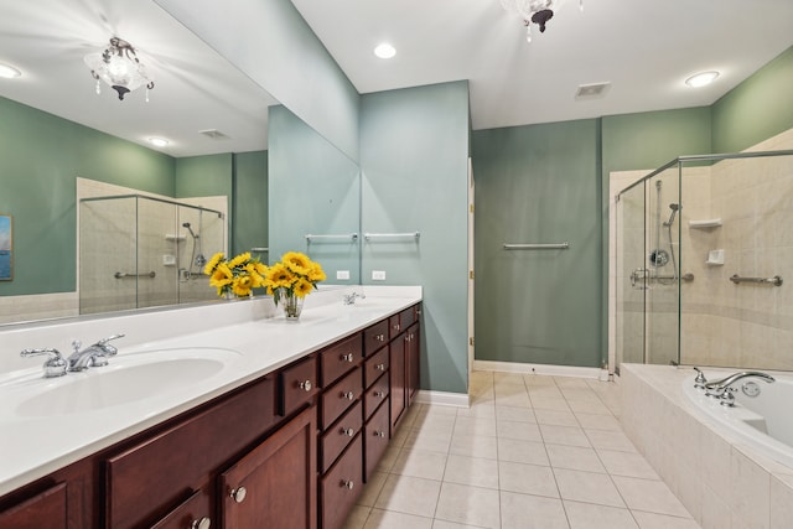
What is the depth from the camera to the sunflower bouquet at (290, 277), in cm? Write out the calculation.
Opposite edges: (274, 301), (318, 262)
Actual size across the view ≈ 27.3 cm
Size in pixels = sqrt((318 - 274)^2 + (301 - 262)^2) = 59 px
Focal length ≈ 350 px
Depth = focal length * actual size / size in pixels = 350 * 27.3 / 59 = 161.9 cm
